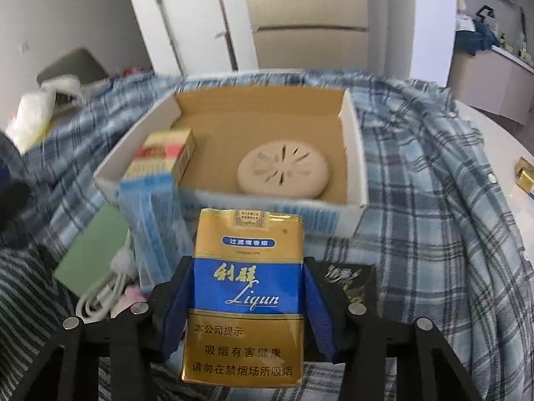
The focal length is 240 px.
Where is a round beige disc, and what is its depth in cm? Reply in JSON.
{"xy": [282, 173], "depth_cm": 20.9}
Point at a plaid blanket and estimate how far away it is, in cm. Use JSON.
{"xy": [436, 212], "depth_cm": 17.0}
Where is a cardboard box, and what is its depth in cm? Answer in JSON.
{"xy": [355, 157], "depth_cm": 18.7}
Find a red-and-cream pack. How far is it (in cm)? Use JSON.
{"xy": [167, 157], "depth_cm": 23.6}
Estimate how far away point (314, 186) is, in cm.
19.2
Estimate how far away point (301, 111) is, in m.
0.29
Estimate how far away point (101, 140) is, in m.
0.31
